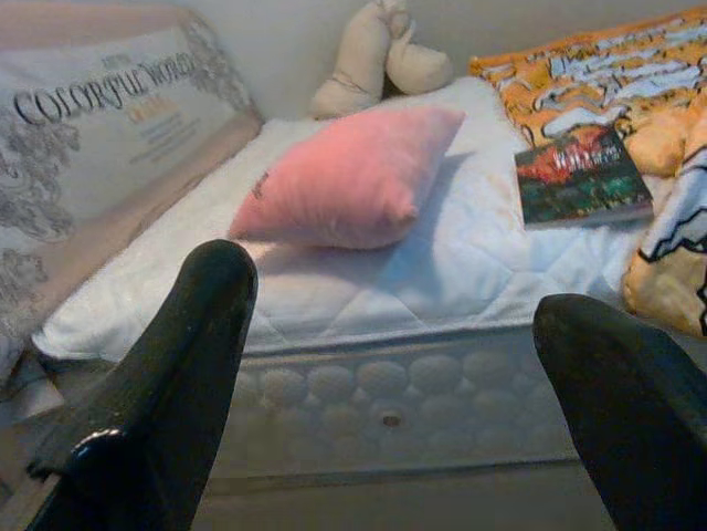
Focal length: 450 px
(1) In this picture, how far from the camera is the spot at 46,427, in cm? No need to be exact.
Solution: 68 cm
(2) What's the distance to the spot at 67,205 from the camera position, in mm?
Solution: 844 mm
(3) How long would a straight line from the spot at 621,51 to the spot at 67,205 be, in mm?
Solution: 1358 mm
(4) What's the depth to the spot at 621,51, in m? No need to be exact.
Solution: 1.19 m
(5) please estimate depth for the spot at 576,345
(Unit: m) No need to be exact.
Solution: 0.09 m
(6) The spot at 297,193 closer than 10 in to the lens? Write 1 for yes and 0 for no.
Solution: 0
